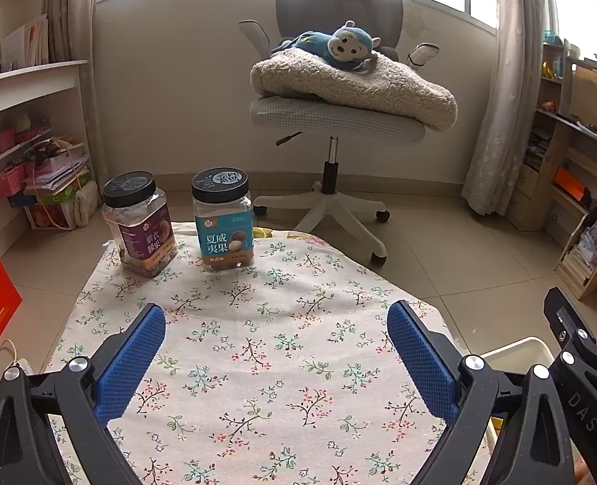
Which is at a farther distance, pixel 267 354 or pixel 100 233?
pixel 100 233

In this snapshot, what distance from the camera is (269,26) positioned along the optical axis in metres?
0.907

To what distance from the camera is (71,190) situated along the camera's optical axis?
2.889 feet

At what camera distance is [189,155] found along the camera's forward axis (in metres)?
1.200

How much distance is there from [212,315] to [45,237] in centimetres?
116.1

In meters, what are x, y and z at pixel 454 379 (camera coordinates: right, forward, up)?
(0.048, 0.067, -0.042)

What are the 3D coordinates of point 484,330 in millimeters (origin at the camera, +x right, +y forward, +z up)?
(598, 705, -286)

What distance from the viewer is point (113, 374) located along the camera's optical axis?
64 millimetres

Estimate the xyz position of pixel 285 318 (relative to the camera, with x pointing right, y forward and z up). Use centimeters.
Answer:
(-1.8, 40.4, -11.4)

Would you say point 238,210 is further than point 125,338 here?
Yes

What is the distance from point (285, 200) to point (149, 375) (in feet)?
2.781

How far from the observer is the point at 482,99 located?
115.5cm

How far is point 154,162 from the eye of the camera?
1.185m

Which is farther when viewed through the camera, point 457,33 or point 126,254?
point 457,33

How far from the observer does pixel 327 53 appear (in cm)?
61.2

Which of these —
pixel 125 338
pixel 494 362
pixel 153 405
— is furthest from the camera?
pixel 494 362

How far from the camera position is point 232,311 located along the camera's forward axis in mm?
401

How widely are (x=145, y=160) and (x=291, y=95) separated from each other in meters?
0.911

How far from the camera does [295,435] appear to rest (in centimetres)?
25.9

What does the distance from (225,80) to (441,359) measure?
1.258 meters

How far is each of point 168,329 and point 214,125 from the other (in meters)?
1.039

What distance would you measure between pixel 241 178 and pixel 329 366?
0.312 meters

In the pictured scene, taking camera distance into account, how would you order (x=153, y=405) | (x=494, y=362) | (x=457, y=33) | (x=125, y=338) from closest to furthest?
(x=125, y=338) → (x=153, y=405) → (x=494, y=362) → (x=457, y=33)
